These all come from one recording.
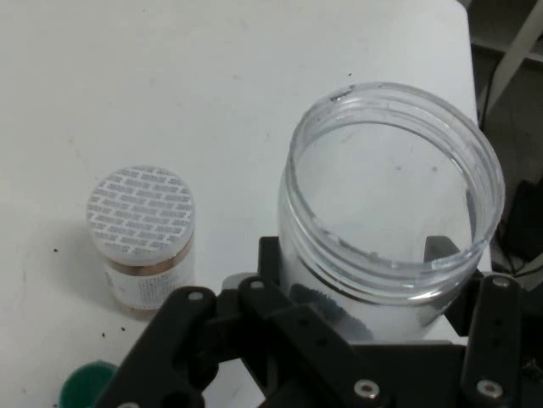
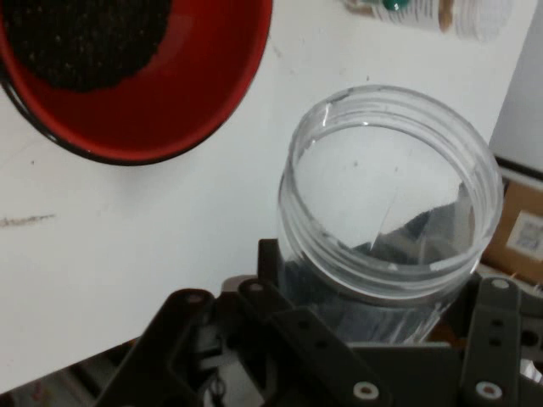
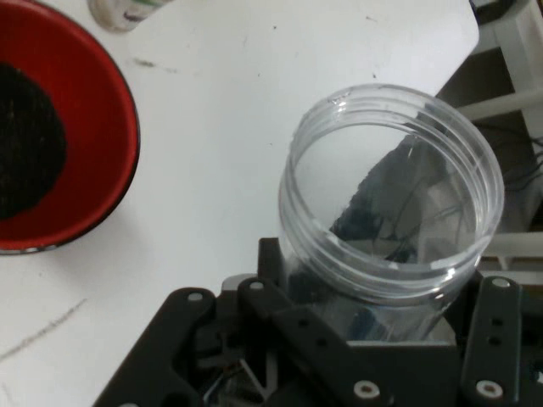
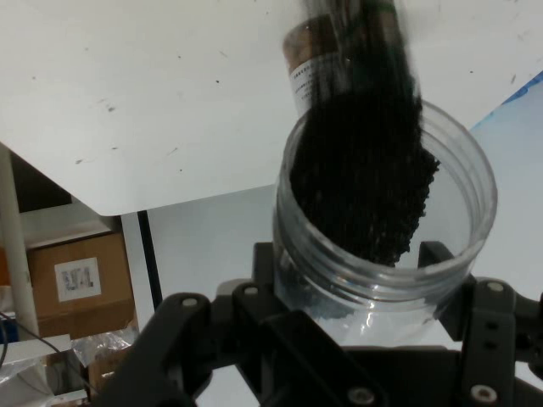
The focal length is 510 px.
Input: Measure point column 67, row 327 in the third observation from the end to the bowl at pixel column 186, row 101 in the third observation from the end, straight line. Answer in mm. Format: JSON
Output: {"answer_mm": 178}
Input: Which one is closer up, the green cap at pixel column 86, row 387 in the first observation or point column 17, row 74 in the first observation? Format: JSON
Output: {"answer": "green cap at pixel column 86, row 387 in the first observation"}
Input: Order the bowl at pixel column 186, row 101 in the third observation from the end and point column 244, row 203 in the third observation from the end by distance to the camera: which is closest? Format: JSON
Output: {"answer": "bowl at pixel column 186, row 101 in the third observation from the end"}
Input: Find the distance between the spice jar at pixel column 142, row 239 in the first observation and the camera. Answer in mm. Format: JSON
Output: {"answer_mm": 306}
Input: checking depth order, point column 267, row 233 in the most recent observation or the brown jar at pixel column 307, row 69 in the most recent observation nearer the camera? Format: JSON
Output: {"answer": "brown jar at pixel column 307, row 69 in the most recent observation"}
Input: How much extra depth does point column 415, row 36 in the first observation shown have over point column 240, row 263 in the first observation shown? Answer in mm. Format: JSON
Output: {"answer_mm": 173}
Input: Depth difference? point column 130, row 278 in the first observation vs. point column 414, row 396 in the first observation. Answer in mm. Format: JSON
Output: {"answer_mm": 225}
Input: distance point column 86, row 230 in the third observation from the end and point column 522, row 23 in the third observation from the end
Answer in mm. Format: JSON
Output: {"answer_mm": 678}
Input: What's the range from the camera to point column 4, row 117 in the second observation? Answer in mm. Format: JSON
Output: {"answer_mm": 269}
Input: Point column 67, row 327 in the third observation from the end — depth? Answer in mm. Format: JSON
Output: {"answer_mm": 352}
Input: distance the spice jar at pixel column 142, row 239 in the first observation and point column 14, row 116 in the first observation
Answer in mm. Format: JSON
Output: {"answer_mm": 258}
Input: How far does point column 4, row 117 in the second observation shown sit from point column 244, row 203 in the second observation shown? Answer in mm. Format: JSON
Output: {"answer_mm": 209}
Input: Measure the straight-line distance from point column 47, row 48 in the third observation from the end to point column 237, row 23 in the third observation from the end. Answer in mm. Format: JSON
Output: {"answer_mm": 105}
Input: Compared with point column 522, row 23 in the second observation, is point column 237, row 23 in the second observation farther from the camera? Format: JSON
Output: {"answer": false}
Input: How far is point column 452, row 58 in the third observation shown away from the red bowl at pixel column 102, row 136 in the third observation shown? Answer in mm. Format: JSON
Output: {"answer_mm": 566}
